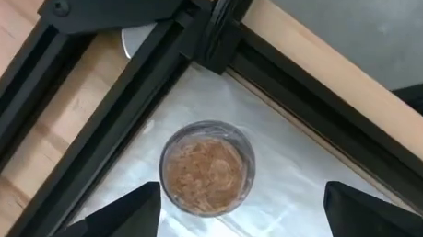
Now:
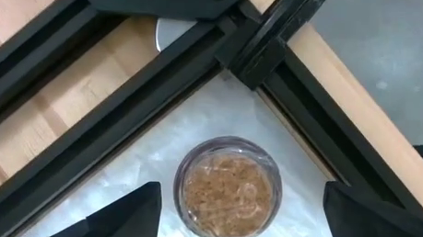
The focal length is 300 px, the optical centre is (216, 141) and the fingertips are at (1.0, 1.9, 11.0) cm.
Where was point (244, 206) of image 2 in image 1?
[220, 180]
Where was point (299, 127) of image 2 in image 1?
[273, 97]
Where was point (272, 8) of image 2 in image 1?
out of view
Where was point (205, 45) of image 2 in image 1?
[170, 42]
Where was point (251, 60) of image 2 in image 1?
[210, 47]
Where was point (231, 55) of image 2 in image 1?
[192, 46]
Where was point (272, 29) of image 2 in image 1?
[221, 13]
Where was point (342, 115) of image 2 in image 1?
[310, 78]
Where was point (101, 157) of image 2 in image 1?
[103, 165]
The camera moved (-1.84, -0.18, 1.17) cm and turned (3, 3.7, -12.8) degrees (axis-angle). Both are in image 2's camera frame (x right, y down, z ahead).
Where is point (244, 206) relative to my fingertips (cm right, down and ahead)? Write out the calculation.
Same point in image 1: (220, 180)
Lens distortion: small
Corrected for the turn = (220, 180) rotated by (-3, -3.7, 12.8) degrees = (190, 194)
Disparity in x = 190 − 244 = -54 px
Pixels from centre = 190 − 216 = -26 px
Depth = (focal length × move right − pixels from centre × move ahead) ÷ disparity = (300 × (-1.84) − (-26) × 1.17) ÷ (-54) = (-552 − (-30.42)) ÷ (-54) = -521.58 ÷ (-54) = 9.7 cm
Right of the camera = (x − centre x) × depth ÷ focal length = (244 − 216) × 9.7 ÷ 300 = 0.9 cm
Down from the camera = (y − centre y) × depth ÷ focal length = (206 − 141) × 9.7 ÷ 300 = 2.1 cm
From the fingertips = (right, down, depth) − fingertips = (0.9, 2.1, 9.7) − (1.0, 1.9, 11.0) = (-0.1, 0.2, -1.3) cm
Between the fingers? yes
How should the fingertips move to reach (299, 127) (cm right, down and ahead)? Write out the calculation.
Same point in image 1: (273, 97)
Lens distortion: small
Corrected for the turn = (273, 97) rotated by (-3, -3.7, 12.8) degrees = (259, 125)
Disparity in x = 259 − 299 = -40 px
Pixels from centre = 259 − 216 = 43 px
Depth = (focal length × move right − pixels from centre × move ahead) ÷ disparity = (300 × (-1.84) − 43 × 1.17) ÷ (-40) = (-552 − 50.31) ÷ (-40) = -602.31 ÷ (-40) = 15.1 cm
Right of the camera = (x − centre x) × depth ÷ focal length = (299 − 216) × 15.1 ÷ 300 = 4.2 cm
Down from the camera = (y − centre y) × depth ÷ focal length = (127 − 141) × 15.1 ÷ 300 = -0.7 cm
From the fingertips = (right, down, depth) − fingertips = (4.2, -0.7, 15.1) − (1.0, 1.9, 11.0) = (3.2, -2.6, 4.1) cm
Between the fingers? no
